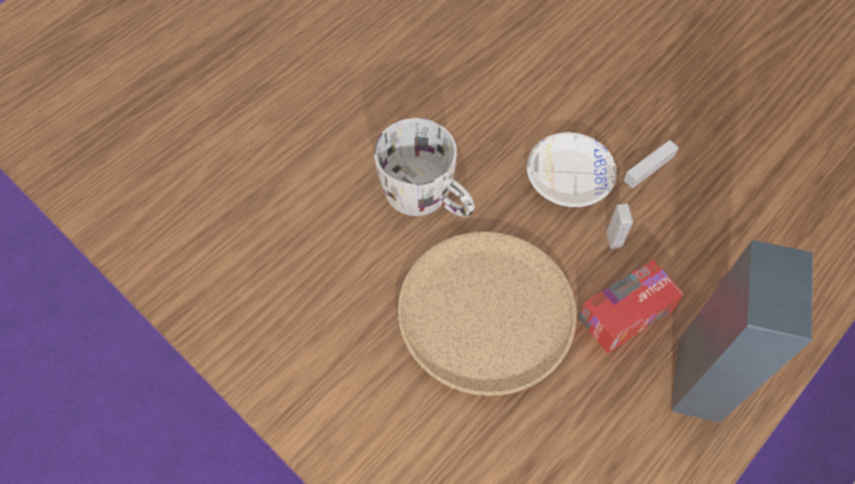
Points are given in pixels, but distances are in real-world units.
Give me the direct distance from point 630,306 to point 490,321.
12.9 cm
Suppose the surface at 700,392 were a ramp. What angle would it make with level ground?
90°
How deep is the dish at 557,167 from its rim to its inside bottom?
1.1 cm
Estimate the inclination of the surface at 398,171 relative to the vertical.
89°
